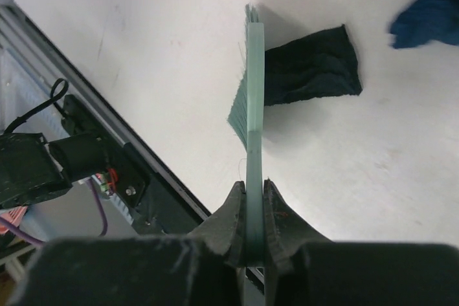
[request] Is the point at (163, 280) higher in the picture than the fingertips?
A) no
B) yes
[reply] A
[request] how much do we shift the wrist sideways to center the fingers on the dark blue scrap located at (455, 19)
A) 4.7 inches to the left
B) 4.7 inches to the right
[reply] B
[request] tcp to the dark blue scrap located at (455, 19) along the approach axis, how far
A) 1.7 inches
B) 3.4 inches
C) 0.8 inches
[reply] B
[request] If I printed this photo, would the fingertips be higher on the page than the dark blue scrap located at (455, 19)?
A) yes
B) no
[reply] B
